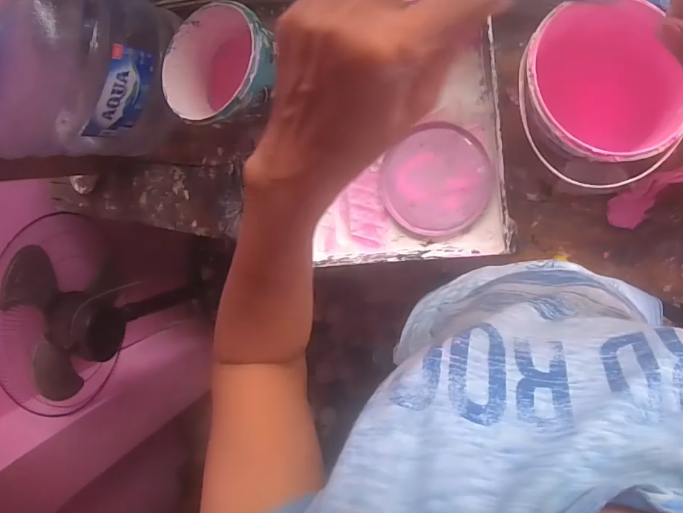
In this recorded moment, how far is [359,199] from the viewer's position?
0.629 metres

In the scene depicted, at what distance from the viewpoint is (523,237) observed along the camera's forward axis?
59.4 cm

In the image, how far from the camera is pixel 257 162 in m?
0.219

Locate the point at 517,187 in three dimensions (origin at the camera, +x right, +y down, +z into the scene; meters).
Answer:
(0.236, -0.095, 0.583)

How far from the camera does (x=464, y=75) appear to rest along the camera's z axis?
1.855 feet

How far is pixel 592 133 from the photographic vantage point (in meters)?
0.460

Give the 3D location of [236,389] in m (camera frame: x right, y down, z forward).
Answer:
(-0.075, 0.088, 0.296)

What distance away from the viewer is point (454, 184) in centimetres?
57.3

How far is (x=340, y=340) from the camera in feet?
4.901

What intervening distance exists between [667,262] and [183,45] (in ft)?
2.439

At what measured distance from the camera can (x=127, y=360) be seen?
1.097 metres

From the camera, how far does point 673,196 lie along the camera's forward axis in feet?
1.626

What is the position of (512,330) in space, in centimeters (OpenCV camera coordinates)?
(10.0, 4.5, 25.6)
